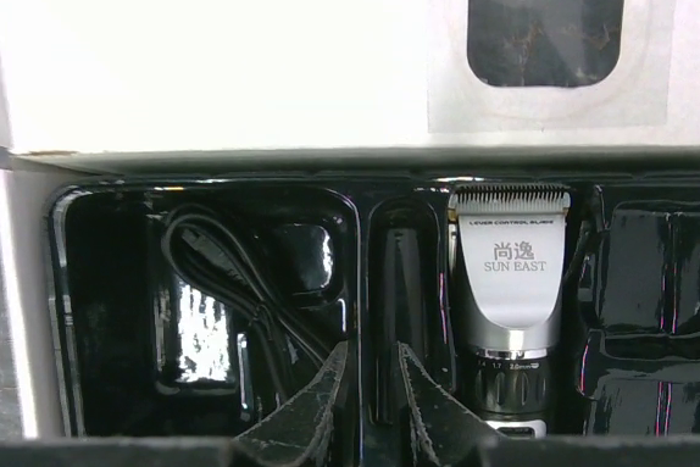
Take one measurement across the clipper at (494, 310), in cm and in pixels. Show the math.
Actual size ≈ 3.7 cm
Endpoints: (453, 310), (560, 310)
Size in the image = 560 − 453 = 107 px
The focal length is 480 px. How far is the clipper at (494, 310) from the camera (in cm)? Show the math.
Distance = focal length × actual size / size in the image = 480 × 3.7 / 107 = 16.6 cm
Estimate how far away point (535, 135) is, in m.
0.144
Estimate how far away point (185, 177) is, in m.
0.160
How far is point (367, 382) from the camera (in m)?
0.173
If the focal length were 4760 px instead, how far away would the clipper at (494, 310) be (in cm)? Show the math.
Distance = focal length × actual size / size in the image = 4760 × 3.7 / 107 = 164.6 cm
